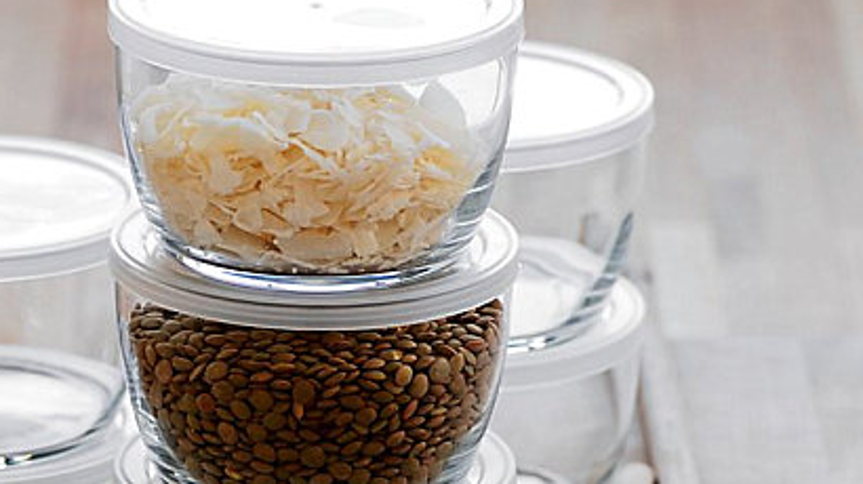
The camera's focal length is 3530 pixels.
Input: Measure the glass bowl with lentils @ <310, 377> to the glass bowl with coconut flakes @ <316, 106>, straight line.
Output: 3.2 inches
